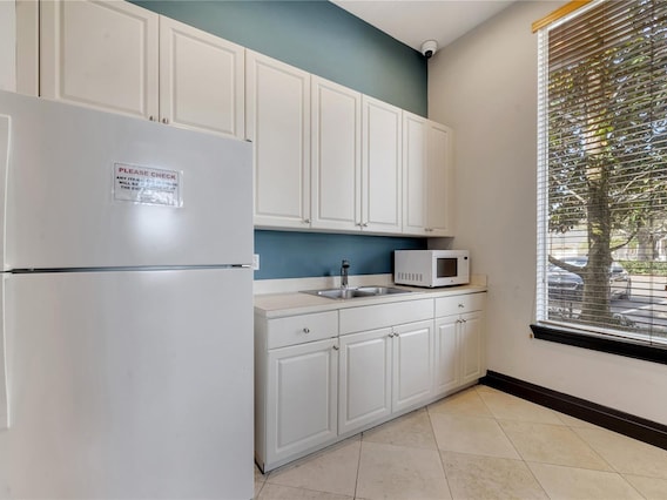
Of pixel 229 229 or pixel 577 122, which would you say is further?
pixel 577 122

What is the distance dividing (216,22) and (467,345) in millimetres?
2895

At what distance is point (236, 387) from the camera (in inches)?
48.5

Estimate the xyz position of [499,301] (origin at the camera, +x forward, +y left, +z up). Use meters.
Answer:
(2.60, -1.35, -0.42)

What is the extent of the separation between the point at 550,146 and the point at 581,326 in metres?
1.29

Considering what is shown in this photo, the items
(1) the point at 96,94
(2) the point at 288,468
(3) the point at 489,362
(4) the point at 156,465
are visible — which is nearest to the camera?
(4) the point at 156,465

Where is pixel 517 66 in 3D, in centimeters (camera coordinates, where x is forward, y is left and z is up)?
(250, -143, 144)

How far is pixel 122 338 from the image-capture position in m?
1.00

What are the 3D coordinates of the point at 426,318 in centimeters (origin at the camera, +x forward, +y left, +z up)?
(223, -65, -48)

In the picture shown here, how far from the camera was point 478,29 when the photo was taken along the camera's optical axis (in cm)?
273

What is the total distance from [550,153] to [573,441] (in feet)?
6.20

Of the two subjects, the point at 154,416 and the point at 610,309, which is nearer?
the point at 154,416

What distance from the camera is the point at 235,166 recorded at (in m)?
1.23

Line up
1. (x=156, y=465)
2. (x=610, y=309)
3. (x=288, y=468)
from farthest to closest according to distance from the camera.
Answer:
(x=610, y=309) > (x=288, y=468) > (x=156, y=465)

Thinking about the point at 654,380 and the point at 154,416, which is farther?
the point at 654,380

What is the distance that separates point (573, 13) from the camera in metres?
2.19

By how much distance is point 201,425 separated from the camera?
3.78ft

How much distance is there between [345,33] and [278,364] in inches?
101

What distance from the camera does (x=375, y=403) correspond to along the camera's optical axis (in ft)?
6.37

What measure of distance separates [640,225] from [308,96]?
7.02 feet

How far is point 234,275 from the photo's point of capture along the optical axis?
123 centimetres

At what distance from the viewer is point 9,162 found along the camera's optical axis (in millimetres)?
841

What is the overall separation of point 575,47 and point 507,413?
255cm
